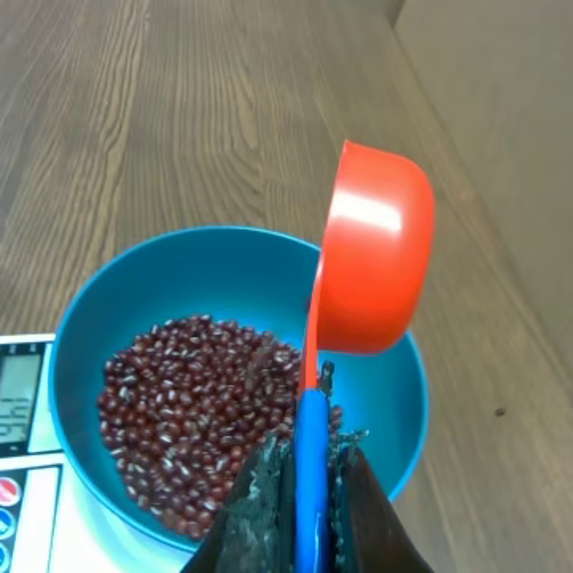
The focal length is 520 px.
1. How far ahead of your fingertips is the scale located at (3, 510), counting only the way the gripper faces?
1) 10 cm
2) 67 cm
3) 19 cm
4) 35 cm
1) 10 cm
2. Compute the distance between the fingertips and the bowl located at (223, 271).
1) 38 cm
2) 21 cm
2) 21 cm
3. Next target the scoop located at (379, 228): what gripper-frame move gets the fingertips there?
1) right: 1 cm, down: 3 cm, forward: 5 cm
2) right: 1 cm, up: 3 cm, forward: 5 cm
2) right: 1 cm, up: 3 cm, forward: 5 cm
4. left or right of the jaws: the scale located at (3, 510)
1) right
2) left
2) left
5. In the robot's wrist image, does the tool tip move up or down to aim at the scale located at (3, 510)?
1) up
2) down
2) down
